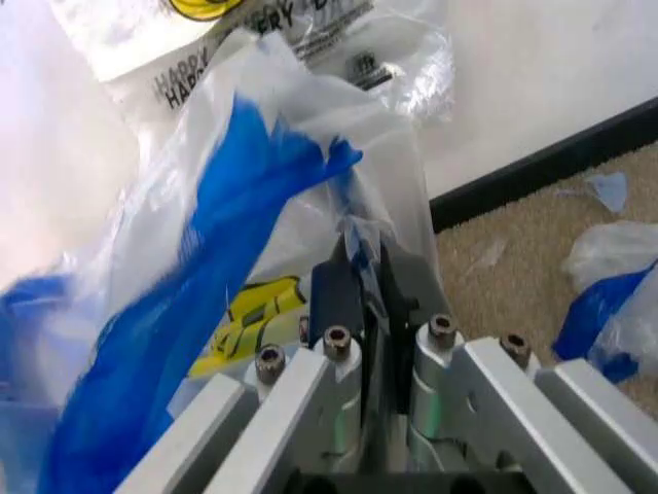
Give the depth of point (x=15, y=157) relative to the camera. No need to be exact.
0.44 m.

Give the depth of point (x=554, y=198) relative to the camera. No need to be exact.
0.46 m.

Give the depth of point (x=27, y=154) relative to the camera. No need to be exact.
0.44 m.

Give the depth of point (x=82, y=133) relative to the camera. No need to be exact.
0.42 m.

Give the depth of point (x=516, y=104) relative to the camera. No need to be exact.
0.41 m.

Give the depth of point (x=111, y=105) relative to the camera. No need to be exact.
0.40 m.

In this picture, how far from the camera is point (x=94, y=139)? No need to be exact.
0.43 m.

Please compute the straight-line distance between point (x=15, y=157) and point (x=27, y=154). No need to be exact.
0.02 m.

